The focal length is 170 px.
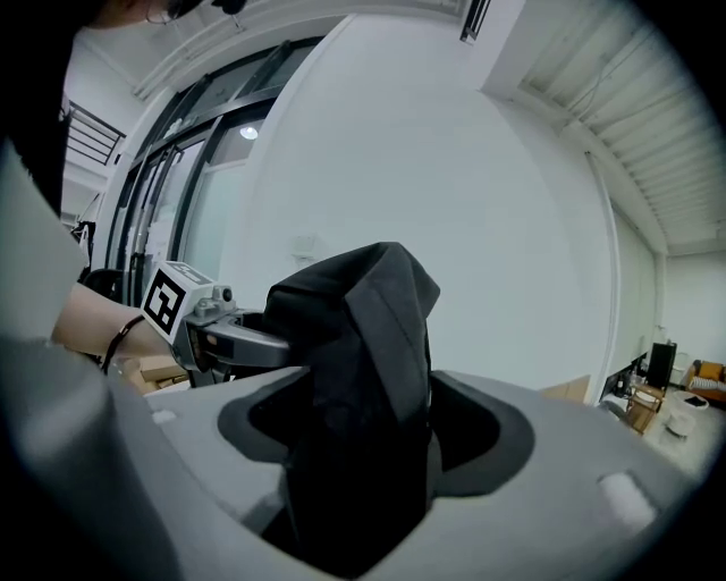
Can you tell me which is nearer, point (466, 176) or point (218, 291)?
point (218, 291)

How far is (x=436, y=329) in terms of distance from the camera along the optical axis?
1.792 ft

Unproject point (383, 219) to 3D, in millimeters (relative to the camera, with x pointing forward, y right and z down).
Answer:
(564, 67, -233)

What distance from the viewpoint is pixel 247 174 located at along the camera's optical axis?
581 mm

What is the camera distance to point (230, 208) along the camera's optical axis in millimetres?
940

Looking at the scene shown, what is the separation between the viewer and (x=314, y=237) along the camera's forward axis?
57.5 centimetres

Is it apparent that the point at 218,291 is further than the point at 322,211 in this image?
No

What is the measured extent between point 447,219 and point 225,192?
4.737 feet

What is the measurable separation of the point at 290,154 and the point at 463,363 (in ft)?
3.496

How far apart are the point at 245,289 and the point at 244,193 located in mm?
405

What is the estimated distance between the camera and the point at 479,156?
1.812ft

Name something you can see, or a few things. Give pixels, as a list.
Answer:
- backpack (369, 319)

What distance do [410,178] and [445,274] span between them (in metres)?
0.372

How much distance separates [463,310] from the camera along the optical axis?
545 mm

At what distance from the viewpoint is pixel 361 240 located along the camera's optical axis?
0.567m

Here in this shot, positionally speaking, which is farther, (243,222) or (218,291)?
(243,222)

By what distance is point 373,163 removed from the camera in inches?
22.36

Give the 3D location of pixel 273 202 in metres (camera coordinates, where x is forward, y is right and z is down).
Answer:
(0.585, -0.352, -0.331)
